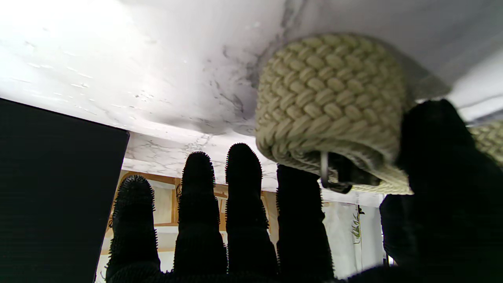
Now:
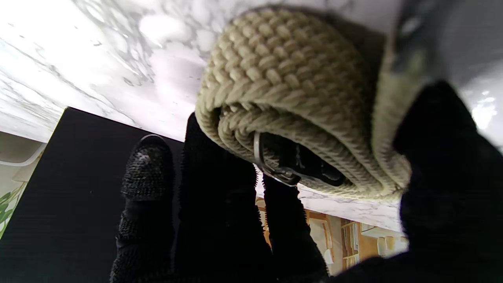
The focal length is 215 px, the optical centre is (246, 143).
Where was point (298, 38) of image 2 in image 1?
moved
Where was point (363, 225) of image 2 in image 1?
hidden
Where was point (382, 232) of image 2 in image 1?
hidden
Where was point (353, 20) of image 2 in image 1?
moved
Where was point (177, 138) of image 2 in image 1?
[65, 112]
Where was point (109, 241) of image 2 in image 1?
out of view
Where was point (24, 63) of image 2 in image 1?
out of view
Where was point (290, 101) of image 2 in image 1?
moved
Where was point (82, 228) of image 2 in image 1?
out of view
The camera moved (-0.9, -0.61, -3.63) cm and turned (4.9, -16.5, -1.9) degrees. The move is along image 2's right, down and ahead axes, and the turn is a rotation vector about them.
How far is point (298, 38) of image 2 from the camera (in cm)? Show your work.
In image 1: it moved, so can't triangulate
Depth ~ 6.1 cm
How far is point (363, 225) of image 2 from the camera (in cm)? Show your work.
In image 1: hidden, so can't triangulate
Depth ~ 92.8 cm
